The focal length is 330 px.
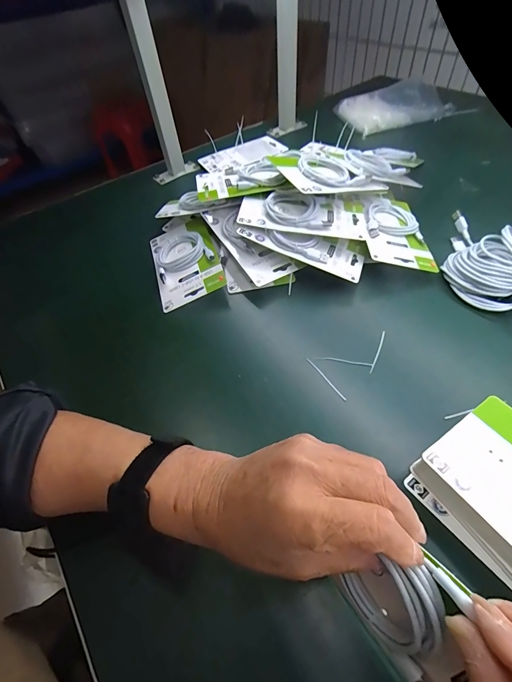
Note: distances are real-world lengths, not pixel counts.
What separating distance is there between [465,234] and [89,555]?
593 mm

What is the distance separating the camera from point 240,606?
30.2cm

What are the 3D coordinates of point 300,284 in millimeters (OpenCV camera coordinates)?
(64, -81, 470)

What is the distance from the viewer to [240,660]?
0.28 metres

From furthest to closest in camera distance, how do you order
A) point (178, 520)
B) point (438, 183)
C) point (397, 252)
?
point (438, 183), point (397, 252), point (178, 520)

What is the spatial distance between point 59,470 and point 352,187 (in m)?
0.47

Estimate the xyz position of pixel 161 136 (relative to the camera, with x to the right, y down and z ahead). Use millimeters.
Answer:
(-174, -376, 602)

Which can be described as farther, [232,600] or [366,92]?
[366,92]

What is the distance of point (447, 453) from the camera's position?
27.5 cm

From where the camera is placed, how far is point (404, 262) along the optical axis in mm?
438

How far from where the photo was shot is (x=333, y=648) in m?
0.28

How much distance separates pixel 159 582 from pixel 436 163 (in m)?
0.96

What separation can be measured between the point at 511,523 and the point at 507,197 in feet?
2.89

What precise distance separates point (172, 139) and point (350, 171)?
13.90 inches

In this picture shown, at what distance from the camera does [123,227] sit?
0.82 m

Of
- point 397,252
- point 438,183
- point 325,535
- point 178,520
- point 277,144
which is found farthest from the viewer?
point 438,183

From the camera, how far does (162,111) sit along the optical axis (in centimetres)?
56.4

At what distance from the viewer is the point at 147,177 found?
0.69 meters

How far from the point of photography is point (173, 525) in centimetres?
22.0

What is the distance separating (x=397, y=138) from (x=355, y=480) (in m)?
0.81

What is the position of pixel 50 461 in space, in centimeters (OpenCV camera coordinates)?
(-15.8, 9.2, 25.2)

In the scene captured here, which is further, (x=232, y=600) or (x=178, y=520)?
(x=232, y=600)

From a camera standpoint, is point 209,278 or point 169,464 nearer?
point 169,464
